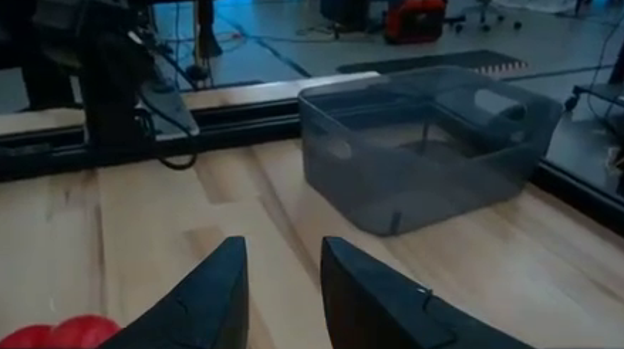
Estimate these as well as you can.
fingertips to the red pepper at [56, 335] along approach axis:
6.7 cm
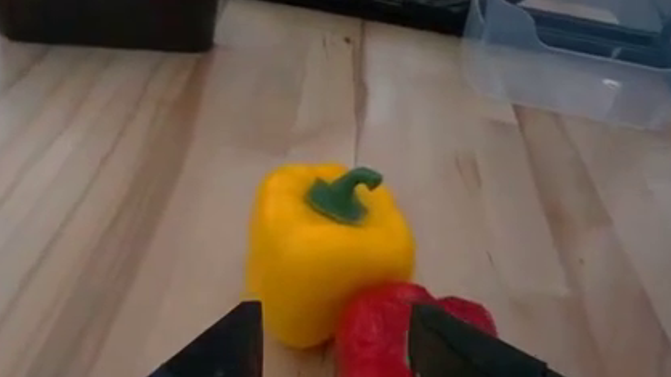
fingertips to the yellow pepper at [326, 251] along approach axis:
9.3 cm
